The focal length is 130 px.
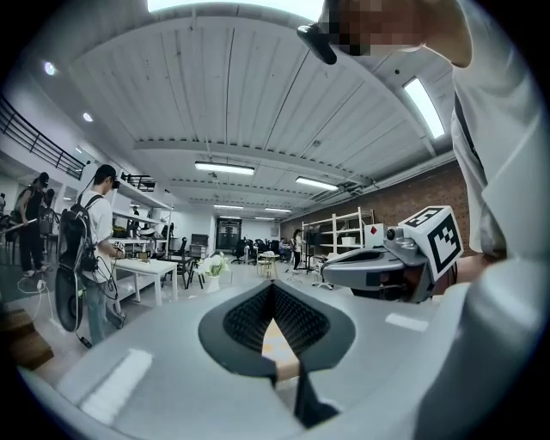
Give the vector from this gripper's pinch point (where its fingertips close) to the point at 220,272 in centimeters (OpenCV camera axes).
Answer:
(-28.5, 25.9, 55.4)

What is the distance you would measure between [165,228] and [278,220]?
4.155 m

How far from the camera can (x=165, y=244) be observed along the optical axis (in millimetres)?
2908

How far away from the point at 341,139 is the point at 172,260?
13.246ft

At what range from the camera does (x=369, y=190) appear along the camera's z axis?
10.379 ft

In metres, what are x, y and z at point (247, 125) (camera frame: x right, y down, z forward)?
(-0.357, -1.508, 1.829)

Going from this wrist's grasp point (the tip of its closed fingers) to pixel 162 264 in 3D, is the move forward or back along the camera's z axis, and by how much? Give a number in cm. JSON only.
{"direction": "forward", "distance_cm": 138.3}

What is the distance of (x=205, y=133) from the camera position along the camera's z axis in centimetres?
191.6

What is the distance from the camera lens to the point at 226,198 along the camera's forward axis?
4.945 meters

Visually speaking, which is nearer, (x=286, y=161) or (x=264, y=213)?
(x=286, y=161)

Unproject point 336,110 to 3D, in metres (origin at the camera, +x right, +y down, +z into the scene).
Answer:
(0.966, -1.554, 1.430)

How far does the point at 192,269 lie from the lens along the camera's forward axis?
2.590 m

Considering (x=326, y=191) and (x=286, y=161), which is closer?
(x=286, y=161)

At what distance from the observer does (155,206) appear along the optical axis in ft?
8.688

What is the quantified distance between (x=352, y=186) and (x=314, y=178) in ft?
4.250

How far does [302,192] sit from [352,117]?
329.1 cm

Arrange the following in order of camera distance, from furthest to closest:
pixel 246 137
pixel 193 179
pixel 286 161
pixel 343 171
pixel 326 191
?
1. pixel 326 191
2. pixel 193 179
3. pixel 343 171
4. pixel 286 161
5. pixel 246 137

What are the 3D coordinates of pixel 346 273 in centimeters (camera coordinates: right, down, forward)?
(8.6, 6.4, 12.5)

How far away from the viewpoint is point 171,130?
167.8 cm

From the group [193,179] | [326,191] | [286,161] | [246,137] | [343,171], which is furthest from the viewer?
[326,191]

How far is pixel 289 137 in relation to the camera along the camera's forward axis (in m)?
2.099

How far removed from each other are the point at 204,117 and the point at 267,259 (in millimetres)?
3945

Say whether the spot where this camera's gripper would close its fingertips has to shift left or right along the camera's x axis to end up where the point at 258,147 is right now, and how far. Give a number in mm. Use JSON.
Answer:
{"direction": "left", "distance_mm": 240}

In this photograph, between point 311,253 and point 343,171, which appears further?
point 311,253

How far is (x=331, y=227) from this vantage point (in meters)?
4.372

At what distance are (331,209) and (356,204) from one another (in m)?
1.111

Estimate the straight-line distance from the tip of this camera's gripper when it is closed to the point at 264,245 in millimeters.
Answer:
4904
